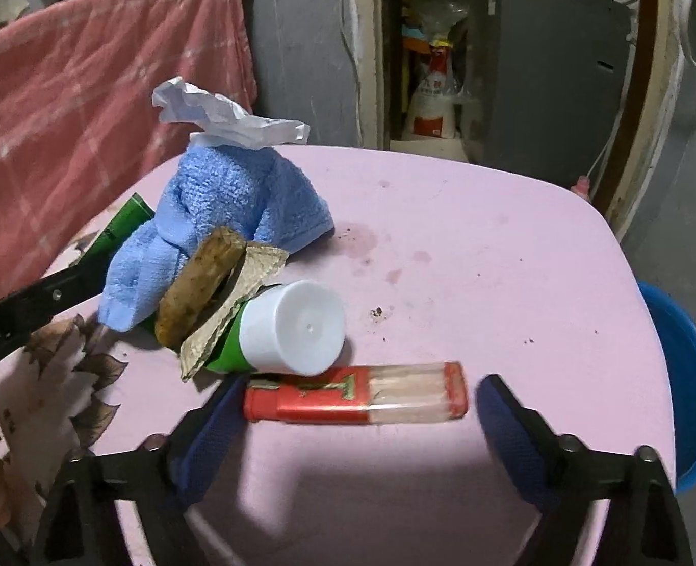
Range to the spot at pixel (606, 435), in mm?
Approximately 84 mm.

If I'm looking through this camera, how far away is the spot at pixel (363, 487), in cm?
Estimated at 8.8 cm.

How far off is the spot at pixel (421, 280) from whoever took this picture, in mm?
The spot at pixel (421, 280) sits about 151 mm away.

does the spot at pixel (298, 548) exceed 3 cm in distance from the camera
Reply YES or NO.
YES

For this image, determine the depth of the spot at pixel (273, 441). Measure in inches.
I'd say 4.0 in.

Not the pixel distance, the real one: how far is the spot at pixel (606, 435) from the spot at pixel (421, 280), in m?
About 0.115 m apart.

